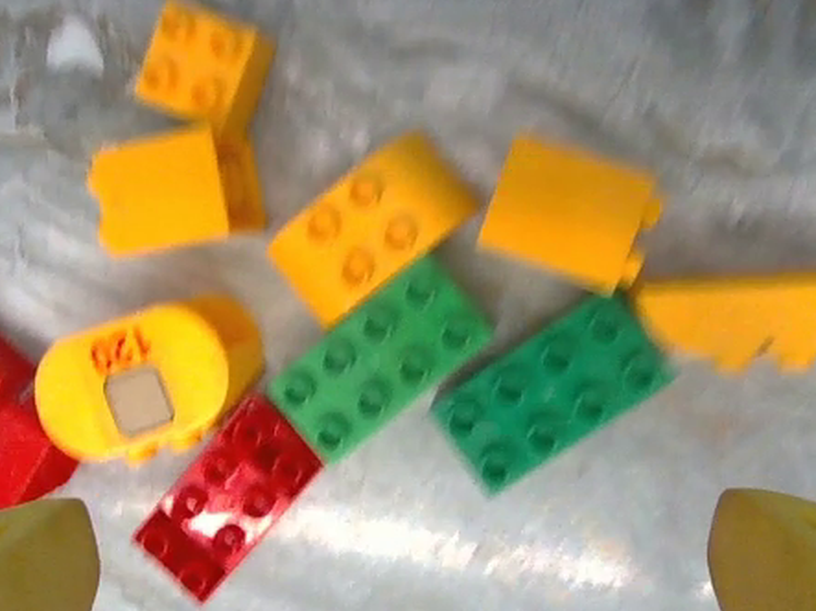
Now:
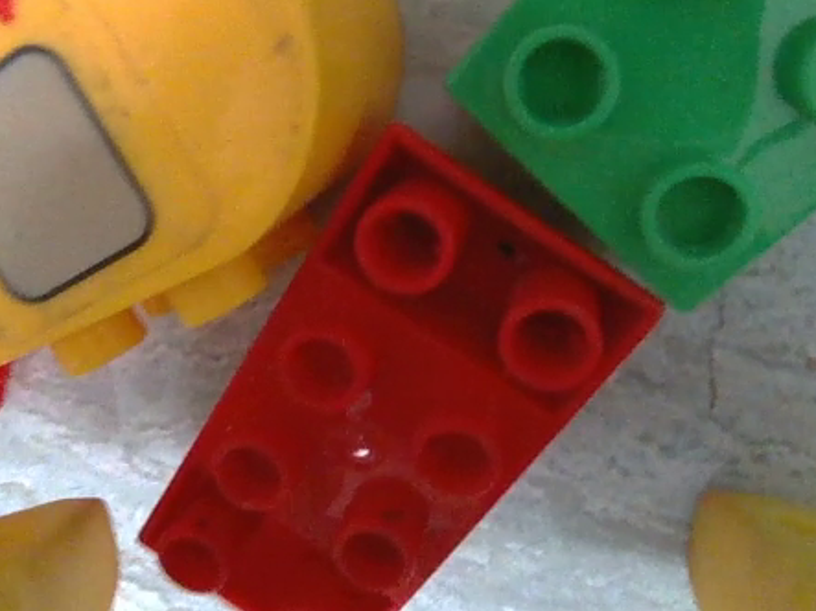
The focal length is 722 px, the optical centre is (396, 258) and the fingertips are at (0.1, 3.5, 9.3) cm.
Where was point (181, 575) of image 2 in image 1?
[148, 547]
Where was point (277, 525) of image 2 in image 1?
[188, 535]
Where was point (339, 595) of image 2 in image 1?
[207, 563]
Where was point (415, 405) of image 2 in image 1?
[244, 490]
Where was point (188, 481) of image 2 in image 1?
[158, 512]
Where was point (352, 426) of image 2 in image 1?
[222, 495]
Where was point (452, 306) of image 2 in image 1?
[259, 455]
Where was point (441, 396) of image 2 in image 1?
[253, 487]
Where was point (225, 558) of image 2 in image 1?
[167, 542]
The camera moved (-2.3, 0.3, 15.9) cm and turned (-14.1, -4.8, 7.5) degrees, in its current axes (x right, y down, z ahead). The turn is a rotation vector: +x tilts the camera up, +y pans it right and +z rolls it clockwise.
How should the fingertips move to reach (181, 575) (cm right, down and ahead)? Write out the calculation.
Match in image 1: (148, 547)
Lens distortion: small
Corrected for the turn = (148, 547) rotated by (14.1, 4.8, -7.5) degrees = (253, 375)
Parallax in y = 375 - 575 = -200 px
Pixels from centre = 375 - 258 = 117 px
Depth = (focal length * move down - pixels from centre * move ahead) / parallax = (722 * 0.3 - 117 * 15.9) / (-200) = (216.6 - 1860.3) / (-200) = -1643.7 / (-200) = 8.2 cm
Right of the camera = (x - centre x) * depth / focal length = (181 - 396) * 8.2 / 722 = -2.4 cm
Down from the camera = (y - centre y) * depth / focal length = (575 - 258) * 8.2 / 722 = 3.6 cm
From the fingertips = (right, down, depth) - fingertips = (-2.4, 3.6, 8.2) - (0.1, 3.5, 9.3) = (-2.5, 0.1, -1.1) cm
Is that point where the fingertips would close? maybe
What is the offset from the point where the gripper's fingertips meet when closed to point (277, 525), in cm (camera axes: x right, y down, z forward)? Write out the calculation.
Match in image 1: (188, 535)
Lens distortion: small
Corrected for the turn = (188, 535) rotated by (14.1, 4.8, -7.5) degrees = (287, 361)
Parallax in y = 361 - 525 = -164 px
Pixels from centre = 361 - 258 = 103 px
Depth = (focal length * move down - pixels from centre * move ahead) / parallax = (722 * 0.3 - 103 * 15.9) / (-164) = (216.6 - 1637.7) / (-164) = -1421.1 / (-164) = 8.7 cm
Right of the camera = (x - centre x) * depth / focal length = (277 - 396) * 8.7 / 722 = -1.4 cm
Down from the camera = (y - centre y) * depth / focal length = (525 - 258) * 8.7 / 722 = 3.2 cm
From the fingertips = (right, down, depth) - fingertips = (-1.4, 3.2, 8.7) - (0.1, 3.5, 9.3) = (-1.5, -0.3, -0.6) cm
Is that point where the fingertips would close? yes
